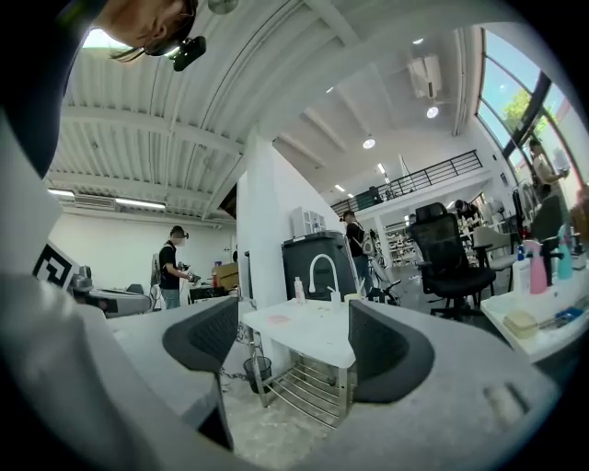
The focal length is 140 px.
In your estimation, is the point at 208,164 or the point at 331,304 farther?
the point at 208,164

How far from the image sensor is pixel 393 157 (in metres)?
4.557

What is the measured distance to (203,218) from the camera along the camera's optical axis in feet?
11.568

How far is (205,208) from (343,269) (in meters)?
3.486

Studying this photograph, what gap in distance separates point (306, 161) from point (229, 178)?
5.175 metres

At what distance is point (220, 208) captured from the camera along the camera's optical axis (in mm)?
3317

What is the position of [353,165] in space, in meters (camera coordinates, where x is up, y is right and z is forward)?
(3.109, 2.773, 5.661)

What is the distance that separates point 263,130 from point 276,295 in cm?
184.1

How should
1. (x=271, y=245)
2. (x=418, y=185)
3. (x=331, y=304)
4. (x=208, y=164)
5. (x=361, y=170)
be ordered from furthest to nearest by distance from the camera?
(x=361, y=170) > (x=418, y=185) > (x=208, y=164) > (x=271, y=245) > (x=331, y=304)

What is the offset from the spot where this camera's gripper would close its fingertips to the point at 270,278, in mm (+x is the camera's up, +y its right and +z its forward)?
(-332, -187, 1048)

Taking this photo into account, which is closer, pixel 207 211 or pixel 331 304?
pixel 331 304

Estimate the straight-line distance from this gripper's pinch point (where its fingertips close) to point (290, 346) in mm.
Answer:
526

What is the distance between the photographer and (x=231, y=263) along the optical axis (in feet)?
7.111

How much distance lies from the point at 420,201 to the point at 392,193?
3.855 ft

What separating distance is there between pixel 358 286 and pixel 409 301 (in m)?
1.246

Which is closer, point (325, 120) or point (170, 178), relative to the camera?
point (170, 178)

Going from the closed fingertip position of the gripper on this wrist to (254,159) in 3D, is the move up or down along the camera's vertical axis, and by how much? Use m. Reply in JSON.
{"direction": "up", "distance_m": 0.871}

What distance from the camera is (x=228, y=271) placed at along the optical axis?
6.870 ft

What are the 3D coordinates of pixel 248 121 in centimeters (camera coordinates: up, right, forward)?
(144.7, -57.9, 147.4)

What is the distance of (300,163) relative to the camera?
6342mm

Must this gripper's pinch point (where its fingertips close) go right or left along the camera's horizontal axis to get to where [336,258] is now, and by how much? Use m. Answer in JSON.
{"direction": "right", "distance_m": 0.367}

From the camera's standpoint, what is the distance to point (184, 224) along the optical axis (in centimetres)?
352.9

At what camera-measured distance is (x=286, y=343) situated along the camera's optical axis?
0.482 m

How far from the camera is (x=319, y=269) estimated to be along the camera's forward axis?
1.114m

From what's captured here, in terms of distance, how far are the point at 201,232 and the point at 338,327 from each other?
4465mm

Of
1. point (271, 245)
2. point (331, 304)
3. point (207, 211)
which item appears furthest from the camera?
point (207, 211)

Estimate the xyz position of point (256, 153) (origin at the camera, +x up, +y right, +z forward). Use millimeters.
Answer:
(897, -407, 1403)
